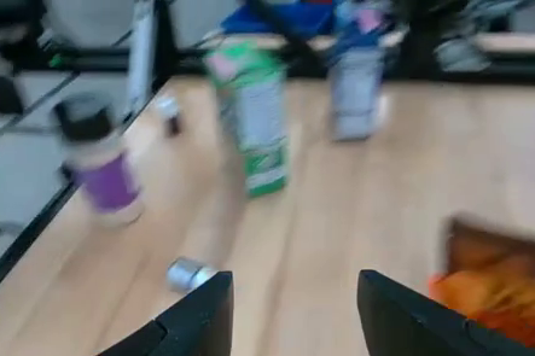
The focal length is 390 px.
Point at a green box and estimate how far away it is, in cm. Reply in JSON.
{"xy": [245, 73], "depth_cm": 30.6}
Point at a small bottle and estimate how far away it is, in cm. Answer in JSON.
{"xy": [98, 156], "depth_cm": 31.1}
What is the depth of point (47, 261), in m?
0.34
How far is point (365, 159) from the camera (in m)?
0.41
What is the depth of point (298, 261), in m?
0.32
